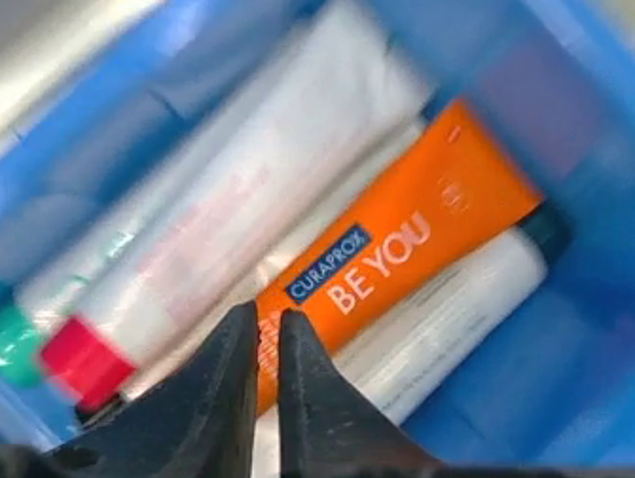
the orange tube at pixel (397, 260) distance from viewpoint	24.3 cm.
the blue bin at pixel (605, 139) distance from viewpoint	19.8 cm.
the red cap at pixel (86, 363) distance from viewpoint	21.8 cm.
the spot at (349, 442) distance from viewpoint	8.3 cm.
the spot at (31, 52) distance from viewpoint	27.8 cm.
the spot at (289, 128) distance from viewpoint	24.4 cm.
